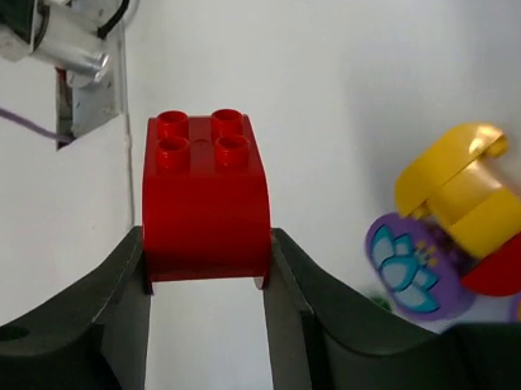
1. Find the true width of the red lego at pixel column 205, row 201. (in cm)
3 centimetres
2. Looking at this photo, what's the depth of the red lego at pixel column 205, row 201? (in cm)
13 centimetres
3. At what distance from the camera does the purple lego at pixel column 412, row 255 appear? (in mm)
272 millimetres
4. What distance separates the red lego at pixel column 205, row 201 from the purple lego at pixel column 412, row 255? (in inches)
7 inches
